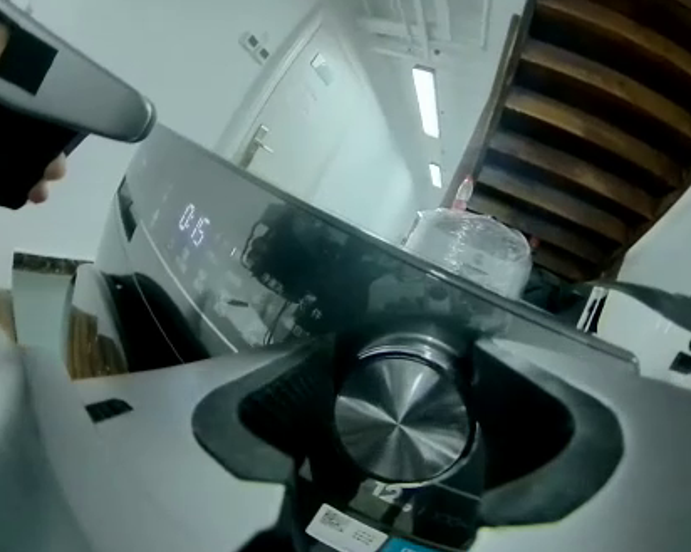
1. Tell me the distance from the camera to the spot at pixel column 589, row 37.
45.3cm
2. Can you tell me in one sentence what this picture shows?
A gripper with dark-padded fingers is positioned around a metal knob on a glossy appliance panel with a lit display, with a white door and a wooden staircase in the background.
3. Give me the depth of the panel located at column 223, row 234.
16.2cm
4. Camera-to-spot at pixel column 314, row 171 range?
213.3cm
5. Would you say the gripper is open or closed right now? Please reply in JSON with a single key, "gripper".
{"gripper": "open"}
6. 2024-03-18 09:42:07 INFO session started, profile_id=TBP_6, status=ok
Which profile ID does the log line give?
The profile ID in the log line is TBP_6.
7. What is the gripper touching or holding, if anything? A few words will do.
A round metal dial between its fingers
8. Does the spot at pixel column 436, row 49 sit beyond the 300cm mark from the camera? Write 1 for yes and 0 for no.
0
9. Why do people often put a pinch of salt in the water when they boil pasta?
They add salt so the pasta takes on more flavour as it cooks.
